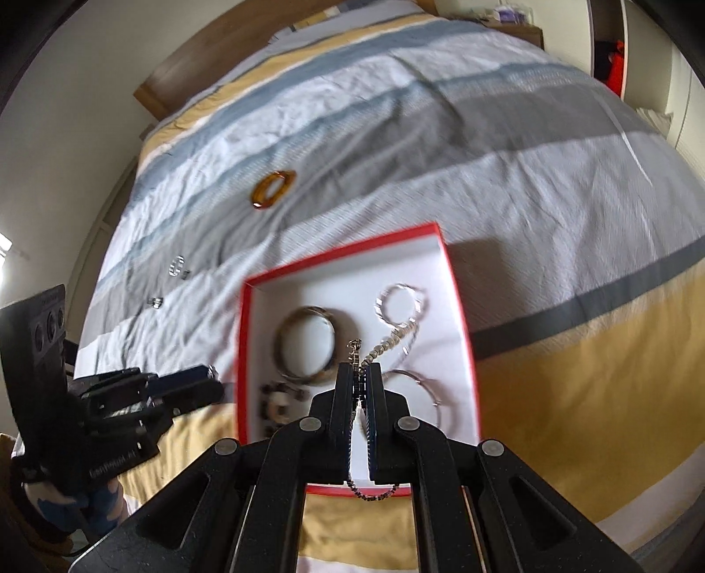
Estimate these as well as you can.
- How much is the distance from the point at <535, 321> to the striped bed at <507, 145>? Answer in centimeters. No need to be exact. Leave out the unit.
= 21
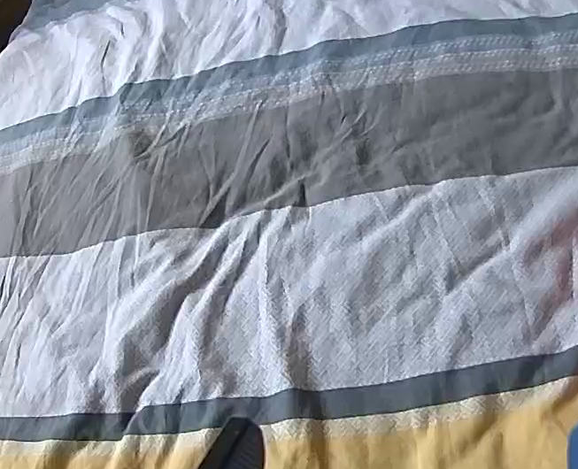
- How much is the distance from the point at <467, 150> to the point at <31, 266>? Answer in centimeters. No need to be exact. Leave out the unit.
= 47
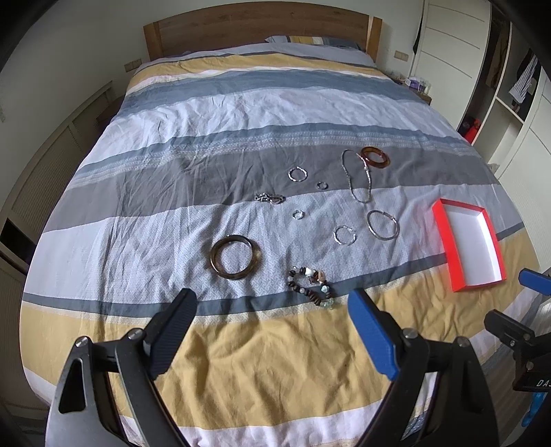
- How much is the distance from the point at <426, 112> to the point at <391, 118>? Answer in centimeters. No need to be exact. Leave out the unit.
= 36
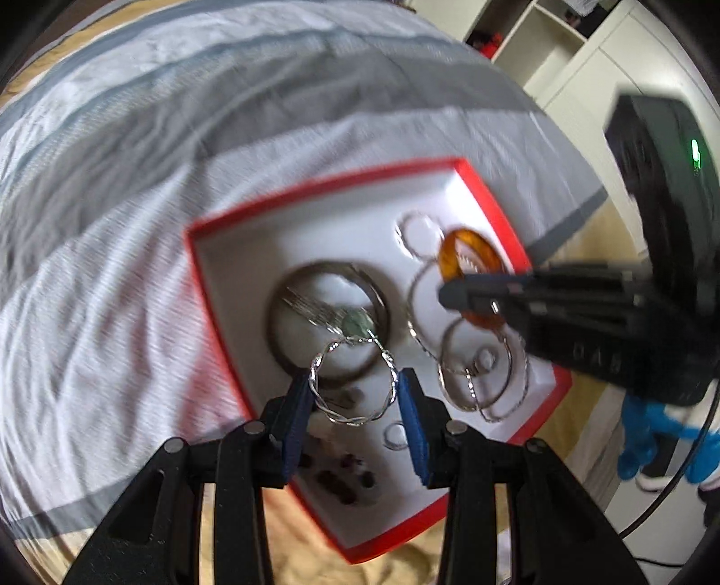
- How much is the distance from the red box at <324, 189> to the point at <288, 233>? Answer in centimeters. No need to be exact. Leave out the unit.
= 4
